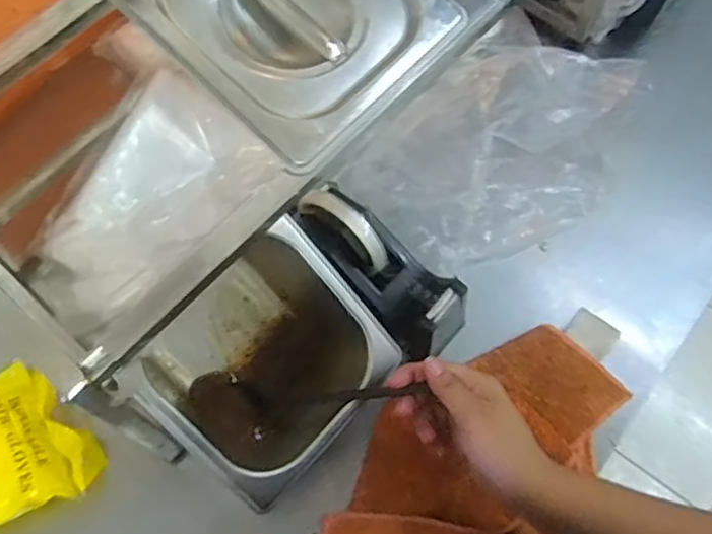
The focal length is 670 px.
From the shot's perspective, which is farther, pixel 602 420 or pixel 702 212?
pixel 702 212

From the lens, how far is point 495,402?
1.546 ft

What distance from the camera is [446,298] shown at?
0.531m

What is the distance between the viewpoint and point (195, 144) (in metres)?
0.621

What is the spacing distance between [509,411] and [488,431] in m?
0.022

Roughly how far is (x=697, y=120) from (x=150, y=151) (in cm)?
52.7

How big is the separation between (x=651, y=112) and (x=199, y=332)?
0.478 m

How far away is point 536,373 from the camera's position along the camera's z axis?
581 mm

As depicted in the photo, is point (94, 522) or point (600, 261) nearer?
point (94, 522)

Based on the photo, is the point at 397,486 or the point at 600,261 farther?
the point at 600,261

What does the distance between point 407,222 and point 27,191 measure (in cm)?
35.5

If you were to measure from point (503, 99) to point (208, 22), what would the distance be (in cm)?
25.3

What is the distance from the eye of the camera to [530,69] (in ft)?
1.946

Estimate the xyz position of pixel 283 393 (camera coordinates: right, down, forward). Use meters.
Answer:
(-0.059, 0.102, 0.539)

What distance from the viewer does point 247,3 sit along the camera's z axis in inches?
17.14

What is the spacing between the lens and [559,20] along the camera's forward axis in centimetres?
71.7

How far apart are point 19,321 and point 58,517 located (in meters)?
0.161

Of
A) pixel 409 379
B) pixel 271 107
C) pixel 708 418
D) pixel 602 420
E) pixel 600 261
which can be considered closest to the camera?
pixel 271 107

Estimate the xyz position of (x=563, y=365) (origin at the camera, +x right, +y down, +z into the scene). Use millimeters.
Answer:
(174, 84, 582)

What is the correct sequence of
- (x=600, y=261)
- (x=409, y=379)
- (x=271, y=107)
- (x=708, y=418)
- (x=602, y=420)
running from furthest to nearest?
(x=708, y=418) → (x=600, y=261) → (x=602, y=420) → (x=409, y=379) → (x=271, y=107)

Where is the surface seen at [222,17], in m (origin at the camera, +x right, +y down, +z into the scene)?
(-0.085, -0.159, 0.424)

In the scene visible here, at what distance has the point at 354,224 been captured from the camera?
52.9cm

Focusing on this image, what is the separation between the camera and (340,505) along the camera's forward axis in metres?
0.539
